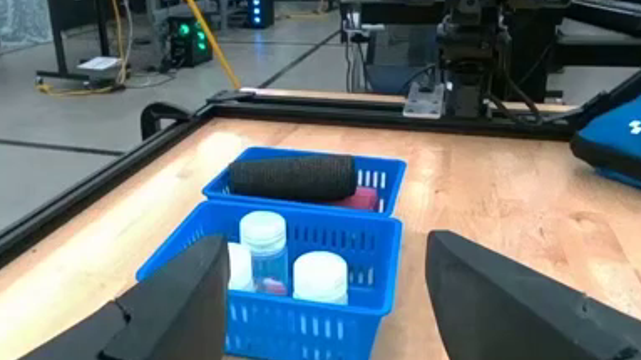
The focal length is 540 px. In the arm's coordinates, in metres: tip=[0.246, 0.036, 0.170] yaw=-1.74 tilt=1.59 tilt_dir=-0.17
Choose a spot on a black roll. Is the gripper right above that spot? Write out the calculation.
Black roll: pixel (317, 176)
Spot straight below the gripper: below the image
Gap right in the image ≈ 0.019 m
Gap up in the image ≈ 0.315 m
Image right, in the arm's axes = (cos(yaw), sin(yaw)) = (cos(-1.74), sin(-1.74)) = (-0.168, -0.986)
Image up, in the arm's axes = (-sin(yaw), cos(yaw)) = (0.986, -0.168)
Move = gap right · image right + gap up · image up = 0.019 · (-0.168, -0.986) + 0.315 · (0.986, -0.168) = (0.307, -0.072) m
Target = tip + move = (0.246, 0.036) + (0.307, -0.072) = (0.553, -0.036) m
Length of the move = √(0.307² + (-0.072)²) = 0.315 m
Lined up (within 0.02 m)? 0.315 ≥ 0.02, so no
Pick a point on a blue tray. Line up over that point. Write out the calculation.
Blue tray: pixel (283, 330)
Spot straight below the gripper: below the image
Gap right in the image ≈ -0.010 m
Gap up in the image ≈ 0.172 m
Image right, in the arm's axes = (cos(yaw), sin(yaw)) = (cos(-1.74), sin(-1.74)) = (-0.168, -0.986)
Image up, in the arm's axes = (-sin(yaw), cos(yaw)) = (0.986, -0.168)
Move = gap right · image right + gap up · image up = -0.010 · (-0.168, -0.986) + 0.172 · (0.986, -0.168) = (0.171, -0.019) m
Target = tip + move = (0.246, 0.036) + (0.171, -0.019) = (0.417, 0.017) m
Length of the move = √(0.171² + (-0.019)²) = 0.172 m
Lined up before moving (within 0.02 m)? 0.172 ≥ 0.02, so no
